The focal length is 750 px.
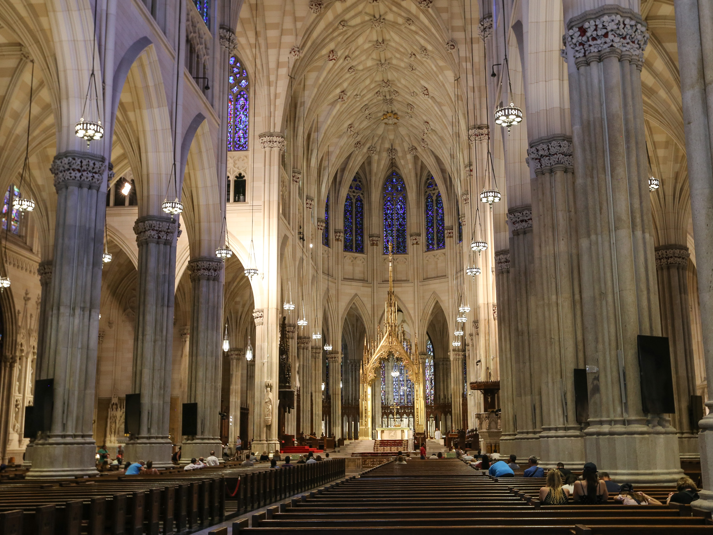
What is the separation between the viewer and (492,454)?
23392 millimetres

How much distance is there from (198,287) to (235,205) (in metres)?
11.2

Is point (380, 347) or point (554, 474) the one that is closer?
point (554, 474)

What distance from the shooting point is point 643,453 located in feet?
34.2

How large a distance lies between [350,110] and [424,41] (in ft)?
29.6

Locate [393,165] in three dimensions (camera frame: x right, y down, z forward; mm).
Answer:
(2866, -7830, 57930)

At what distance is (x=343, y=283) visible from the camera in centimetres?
5590

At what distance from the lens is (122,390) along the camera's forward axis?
39.8 metres

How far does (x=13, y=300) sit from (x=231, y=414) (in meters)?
16.5

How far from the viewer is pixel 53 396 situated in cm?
1569

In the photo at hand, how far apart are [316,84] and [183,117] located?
2080 centimetres

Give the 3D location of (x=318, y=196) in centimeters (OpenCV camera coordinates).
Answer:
(-259, -490, 5176)

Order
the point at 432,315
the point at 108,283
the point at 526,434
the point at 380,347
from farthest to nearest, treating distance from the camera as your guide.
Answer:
the point at 432,315 > the point at 380,347 > the point at 108,283 > the point at 526,434

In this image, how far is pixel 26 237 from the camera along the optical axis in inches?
1292

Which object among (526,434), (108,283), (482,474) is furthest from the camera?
(108,283)

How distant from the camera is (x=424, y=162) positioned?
182 ft

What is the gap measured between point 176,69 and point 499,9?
33.2 feet

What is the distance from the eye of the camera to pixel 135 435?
20502 millimetres

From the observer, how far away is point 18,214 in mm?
32702

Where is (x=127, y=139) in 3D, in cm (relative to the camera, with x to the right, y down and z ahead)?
(-716, -402, 2348)

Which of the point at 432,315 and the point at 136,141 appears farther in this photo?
the point at 432,315

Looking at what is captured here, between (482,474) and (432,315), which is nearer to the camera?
(482,474)

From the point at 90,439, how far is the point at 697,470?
13.1 metres
